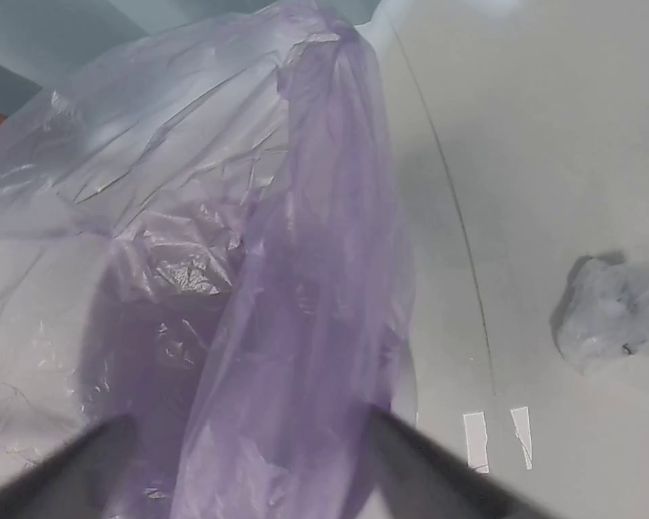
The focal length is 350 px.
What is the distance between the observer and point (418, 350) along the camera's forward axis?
14.40 inches

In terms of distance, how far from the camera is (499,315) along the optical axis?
0.340 metres

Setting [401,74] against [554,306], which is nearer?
[554,306]

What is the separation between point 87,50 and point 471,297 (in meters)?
0.547

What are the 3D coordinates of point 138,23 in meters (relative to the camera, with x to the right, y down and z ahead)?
(-0.239, -0.323, 0.371)

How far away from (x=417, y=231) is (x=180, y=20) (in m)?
0.347

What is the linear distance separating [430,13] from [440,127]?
0.157m

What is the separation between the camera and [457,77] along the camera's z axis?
1.212ft

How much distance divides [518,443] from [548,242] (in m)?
0.194

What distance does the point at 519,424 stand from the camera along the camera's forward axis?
0.317 metres

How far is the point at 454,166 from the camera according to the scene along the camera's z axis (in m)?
0.367

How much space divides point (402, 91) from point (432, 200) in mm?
134

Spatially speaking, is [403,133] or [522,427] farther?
[403,133]

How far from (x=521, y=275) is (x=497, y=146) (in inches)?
5.20

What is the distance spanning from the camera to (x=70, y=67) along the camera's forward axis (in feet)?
1.122

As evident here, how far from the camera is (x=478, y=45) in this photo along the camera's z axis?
0.362 meters

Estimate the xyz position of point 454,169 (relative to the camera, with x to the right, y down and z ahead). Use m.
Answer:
(0.140, -0.092, 0.366)

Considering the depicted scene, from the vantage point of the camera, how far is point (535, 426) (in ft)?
1.022

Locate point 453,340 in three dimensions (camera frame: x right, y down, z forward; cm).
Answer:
(13.2, 8.1, 35.3)

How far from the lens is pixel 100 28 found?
34.1 cm
